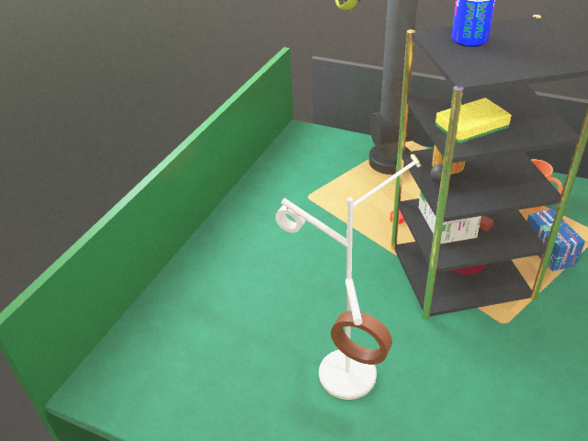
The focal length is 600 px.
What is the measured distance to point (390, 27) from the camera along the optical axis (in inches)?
57.40

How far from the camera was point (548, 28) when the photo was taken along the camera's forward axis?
1101mm

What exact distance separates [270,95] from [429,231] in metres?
0.720

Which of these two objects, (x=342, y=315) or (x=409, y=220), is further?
(x=409, y=220)

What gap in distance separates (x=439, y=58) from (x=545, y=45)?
0.641ft

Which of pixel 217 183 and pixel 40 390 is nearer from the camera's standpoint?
pixel 40 390

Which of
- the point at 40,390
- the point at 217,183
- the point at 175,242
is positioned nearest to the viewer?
the point at 40,390

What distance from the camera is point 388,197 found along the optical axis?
1632 millimetres

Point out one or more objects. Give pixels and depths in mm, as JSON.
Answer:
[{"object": "sponge", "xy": [475, 119], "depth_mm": 1076}, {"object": "box", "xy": [564, 242], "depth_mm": 1354}]

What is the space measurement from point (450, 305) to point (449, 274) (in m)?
0.097

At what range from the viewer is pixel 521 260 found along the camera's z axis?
1.425m

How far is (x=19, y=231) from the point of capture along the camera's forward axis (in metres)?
2.654

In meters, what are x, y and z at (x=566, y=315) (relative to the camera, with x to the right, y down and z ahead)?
(0.593, 0.207, 1.292)

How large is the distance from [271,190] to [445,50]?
0.745 meters

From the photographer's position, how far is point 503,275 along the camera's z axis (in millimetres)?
1377

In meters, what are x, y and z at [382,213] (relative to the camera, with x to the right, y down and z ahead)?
(0.235, -0.018, 1.582)

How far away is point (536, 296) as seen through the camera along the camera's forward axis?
4.335 ft

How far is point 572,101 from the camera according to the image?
1.752m
